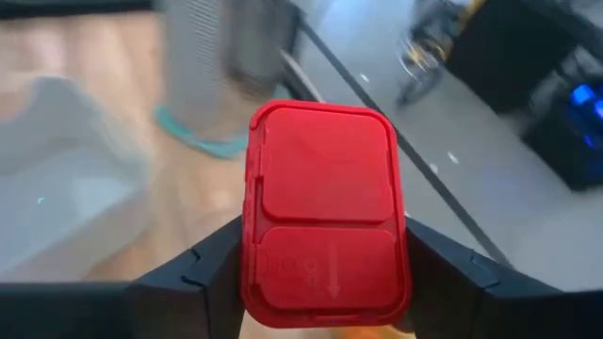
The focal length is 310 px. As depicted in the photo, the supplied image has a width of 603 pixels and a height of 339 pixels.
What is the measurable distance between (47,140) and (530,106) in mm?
2503

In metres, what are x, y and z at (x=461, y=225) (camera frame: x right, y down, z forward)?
(0.778, 0.260, 1.459)

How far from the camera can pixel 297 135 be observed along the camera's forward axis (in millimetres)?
90

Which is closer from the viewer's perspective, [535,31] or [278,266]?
[278,266]

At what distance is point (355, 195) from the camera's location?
87 millimetres

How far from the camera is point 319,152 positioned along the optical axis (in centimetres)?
8.9

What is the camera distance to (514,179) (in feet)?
5.616

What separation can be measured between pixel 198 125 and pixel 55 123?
0.123 metres

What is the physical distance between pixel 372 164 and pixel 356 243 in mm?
24

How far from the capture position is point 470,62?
2.013 meters

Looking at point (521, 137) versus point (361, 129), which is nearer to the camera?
point (361, 129)

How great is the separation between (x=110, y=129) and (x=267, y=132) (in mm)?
234

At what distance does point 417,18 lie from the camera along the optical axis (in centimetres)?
260.9

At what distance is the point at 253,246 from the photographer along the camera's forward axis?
3.16 inches

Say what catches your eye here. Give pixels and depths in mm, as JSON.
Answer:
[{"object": "red-lidded tin", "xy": [325, 217], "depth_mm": 83}]

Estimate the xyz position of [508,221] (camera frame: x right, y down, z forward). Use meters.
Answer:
(1.056, 0.255, 1.531)

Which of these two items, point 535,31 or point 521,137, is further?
point 521,137

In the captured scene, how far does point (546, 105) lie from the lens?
1.878 m
